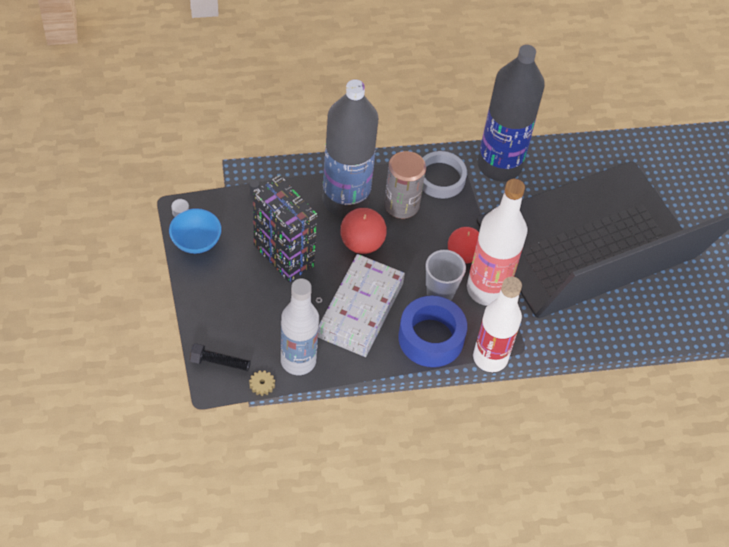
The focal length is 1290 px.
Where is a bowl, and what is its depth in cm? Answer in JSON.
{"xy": [195, 230], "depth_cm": 232.2}
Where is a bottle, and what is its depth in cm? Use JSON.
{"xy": [498, 246], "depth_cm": 212.5}
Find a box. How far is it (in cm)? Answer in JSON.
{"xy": [284, 228], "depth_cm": 215.8}
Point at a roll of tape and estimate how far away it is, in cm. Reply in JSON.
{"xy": [452, 162], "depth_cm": 243.6}
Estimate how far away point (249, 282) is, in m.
2.274
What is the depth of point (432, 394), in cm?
298.4
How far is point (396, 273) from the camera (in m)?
2.260
